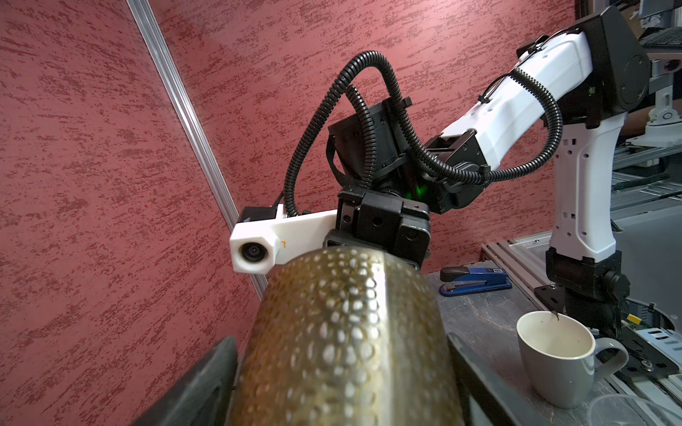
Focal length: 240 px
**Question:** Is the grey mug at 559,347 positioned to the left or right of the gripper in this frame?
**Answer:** Looks like right.

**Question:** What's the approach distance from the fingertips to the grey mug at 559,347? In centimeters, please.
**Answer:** 16.8 centimeters forward.

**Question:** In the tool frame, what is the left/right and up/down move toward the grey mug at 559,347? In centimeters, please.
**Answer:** It's 32.8 centimeters right and 24.0 centimeters down in the gripper's frame.

